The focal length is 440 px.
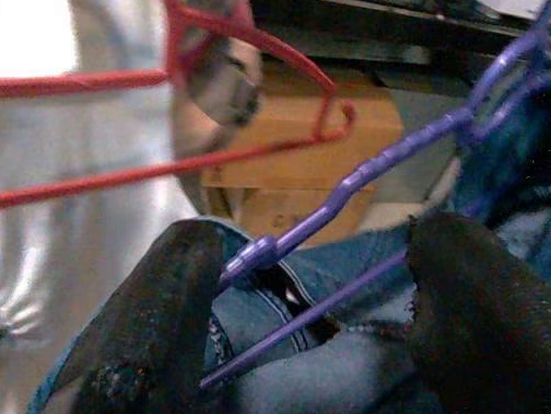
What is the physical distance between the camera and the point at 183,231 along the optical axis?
87 millimetres

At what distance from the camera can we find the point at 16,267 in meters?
0.29

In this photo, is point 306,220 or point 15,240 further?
point 15,240

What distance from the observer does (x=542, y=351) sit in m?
0.06

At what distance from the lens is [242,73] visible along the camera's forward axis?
28.7 centimetres

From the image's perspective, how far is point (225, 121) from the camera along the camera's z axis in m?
0.30

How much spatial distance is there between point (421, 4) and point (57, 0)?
2.580ft

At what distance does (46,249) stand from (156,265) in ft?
0.84

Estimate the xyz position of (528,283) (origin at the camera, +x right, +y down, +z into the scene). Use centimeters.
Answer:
(3.9, 1.2, 6.8)

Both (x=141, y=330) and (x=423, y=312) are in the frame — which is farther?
(x=423, y=312)

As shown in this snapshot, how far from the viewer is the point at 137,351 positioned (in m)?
0.06

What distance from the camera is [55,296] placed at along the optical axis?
0.32 metres

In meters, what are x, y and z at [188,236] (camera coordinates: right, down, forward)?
(-0.017, 0.006, 0.086)

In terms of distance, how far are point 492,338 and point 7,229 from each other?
0.28 meters

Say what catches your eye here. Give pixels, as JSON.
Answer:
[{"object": "purple hanger", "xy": [402, 145]}]

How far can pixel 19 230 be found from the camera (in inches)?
10.73

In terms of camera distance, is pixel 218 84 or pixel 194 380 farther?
pixel 218 84
